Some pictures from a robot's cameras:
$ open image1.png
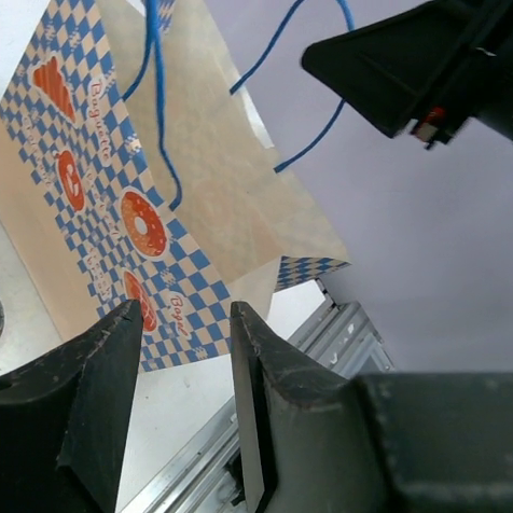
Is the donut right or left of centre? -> left
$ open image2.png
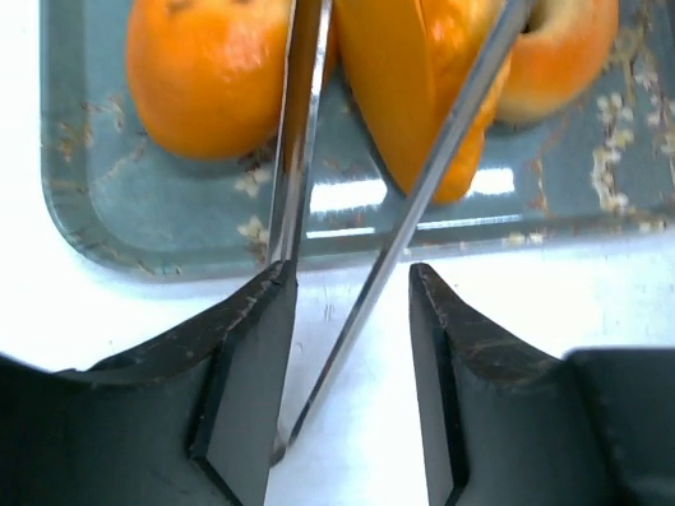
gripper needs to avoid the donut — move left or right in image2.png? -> left
